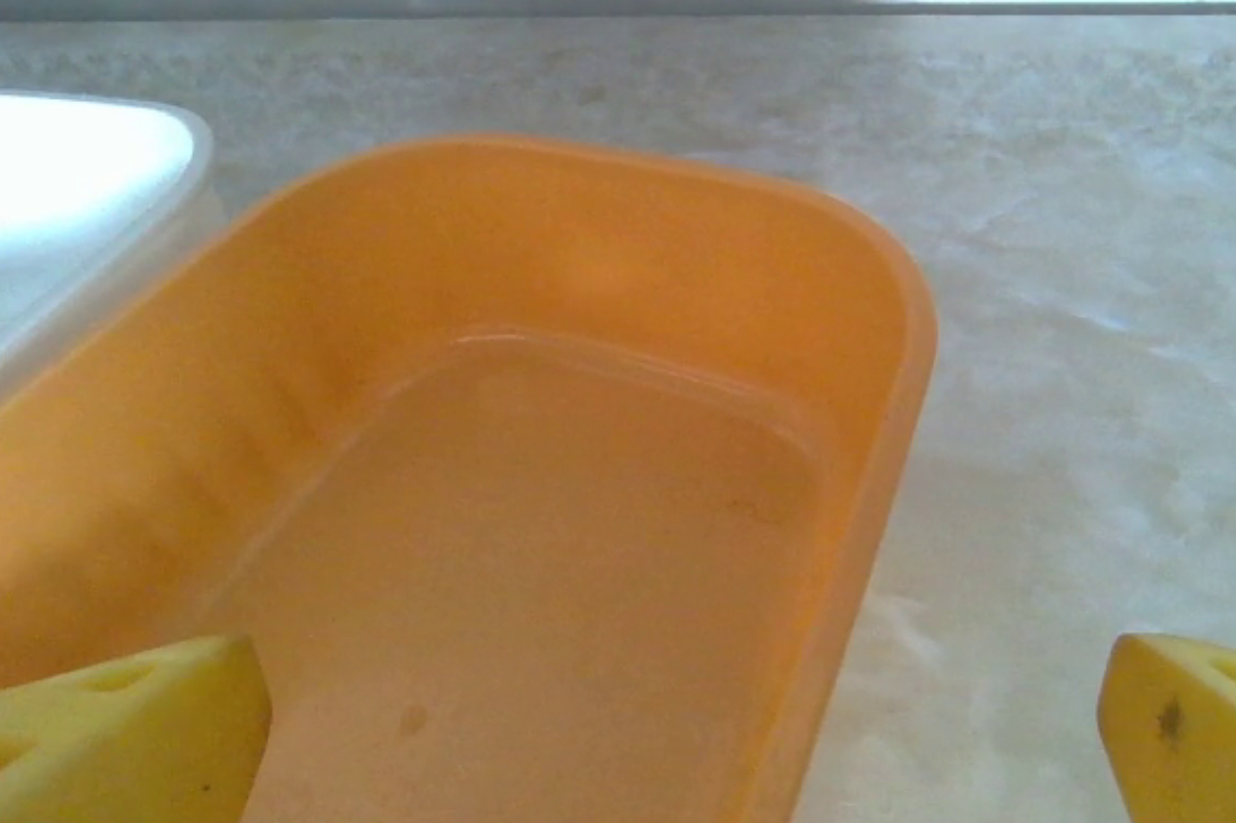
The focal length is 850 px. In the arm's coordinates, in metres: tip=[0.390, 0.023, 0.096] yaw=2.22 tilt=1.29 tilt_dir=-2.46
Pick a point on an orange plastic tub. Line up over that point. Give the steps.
Orange plastic tub: pixel (519, 430)
Where the gripper would land: below the image
Offset right in the image: about -0.050 m
Offset up in the image: about 0.111 m
Image right, in the arm's axes = (cos(yaw), sin(yaw)) = (cos(2.22), sin(2.22)) = (-0.605, 0.797)
Image up, in the arm's axes = (-sin(yaw), cos(yaw)) = (-0.797, -0.605)
Move = offset right * image right + offset up * image up = -0.050 * (-0.605, 0.797) + 0.111 * (-0.797, -0.605) = (-0.058, -0.107) m
New position = tip + move = (0.390, 0.023) + (-0.058, -0.107) = (0.332, -0.084) m
Distance to move = sqrt((-0.058)^2 + (-0.107)^2) = 0.122 m
Lined up to begin with (within 0.02 m)? 0.122 >= 0.02, so no
